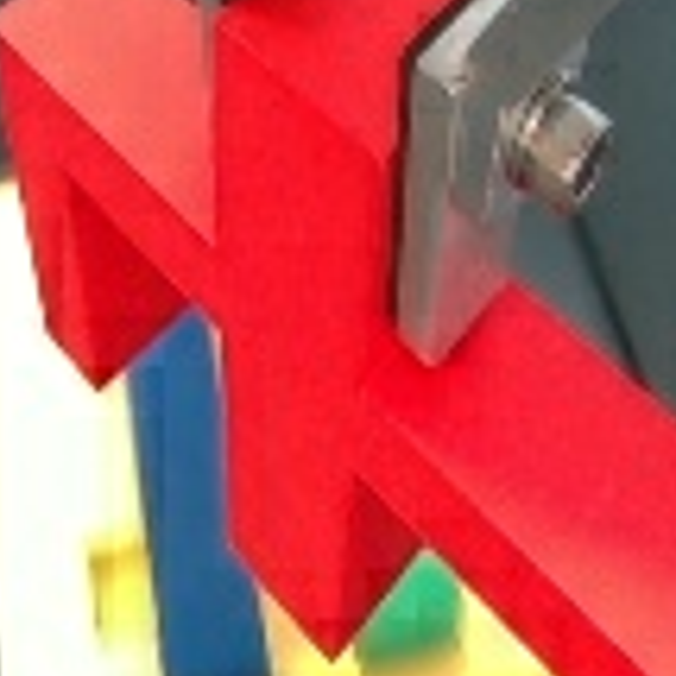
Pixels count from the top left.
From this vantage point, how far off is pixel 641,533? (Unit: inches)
5.2 in
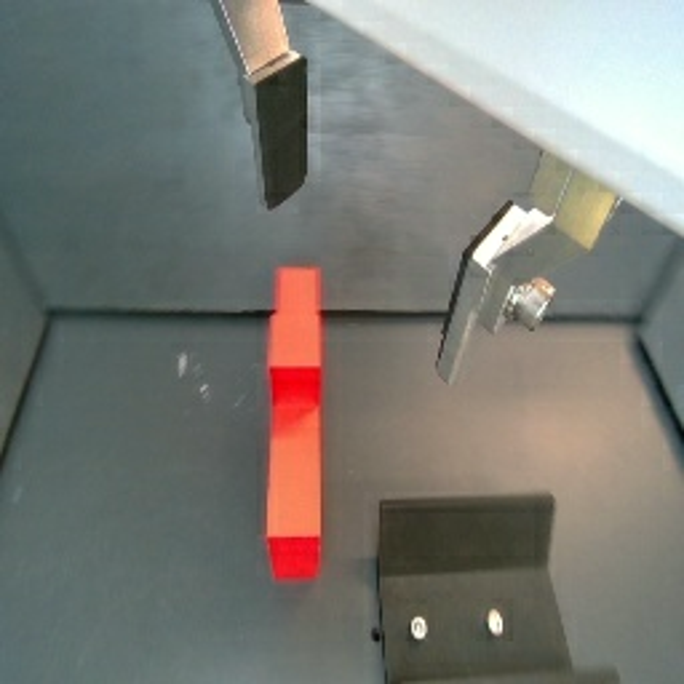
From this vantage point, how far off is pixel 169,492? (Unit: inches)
12.1 in
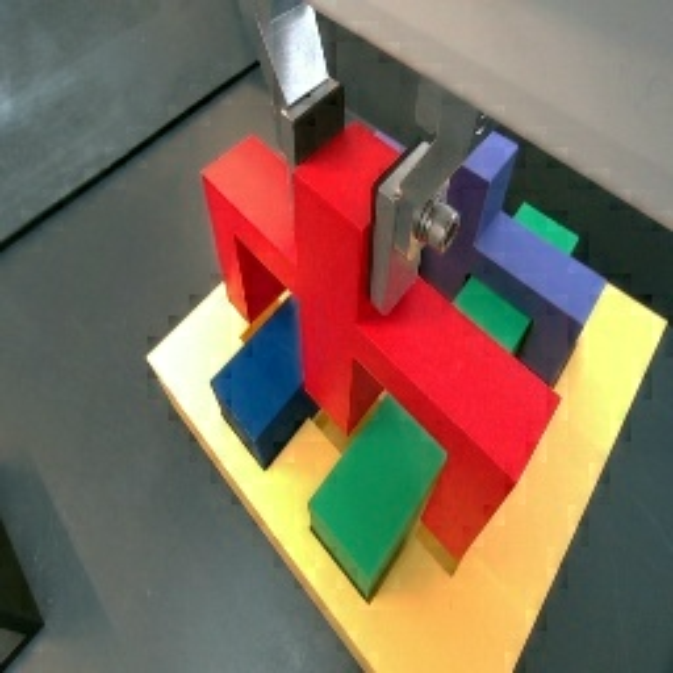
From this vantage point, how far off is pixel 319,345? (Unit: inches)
6.8 in
